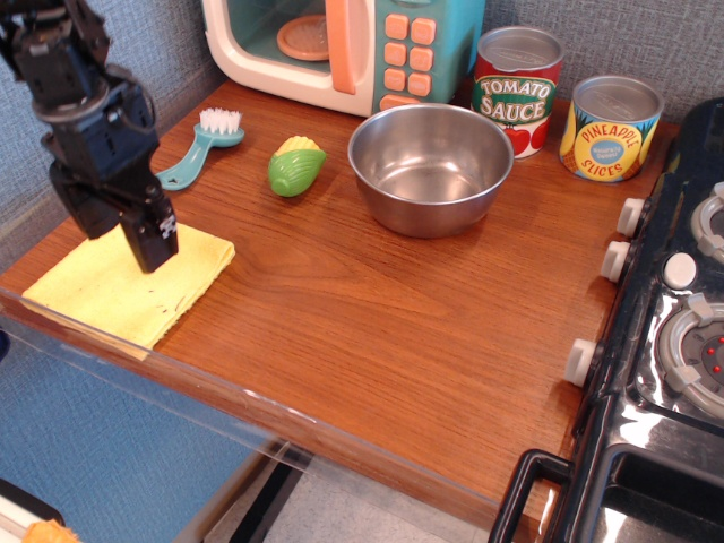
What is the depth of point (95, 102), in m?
0.36
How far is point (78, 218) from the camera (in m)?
0.44
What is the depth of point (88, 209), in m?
0.44
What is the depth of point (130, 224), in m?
0.39
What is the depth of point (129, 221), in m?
0.39
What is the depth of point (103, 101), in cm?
36.5
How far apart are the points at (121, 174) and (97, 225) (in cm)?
7.7
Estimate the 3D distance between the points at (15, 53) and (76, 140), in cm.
5.2
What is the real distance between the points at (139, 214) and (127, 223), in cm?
1.2
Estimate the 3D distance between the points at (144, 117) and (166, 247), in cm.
8.0
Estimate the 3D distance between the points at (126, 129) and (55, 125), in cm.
3.6
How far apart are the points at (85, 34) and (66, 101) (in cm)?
3.8
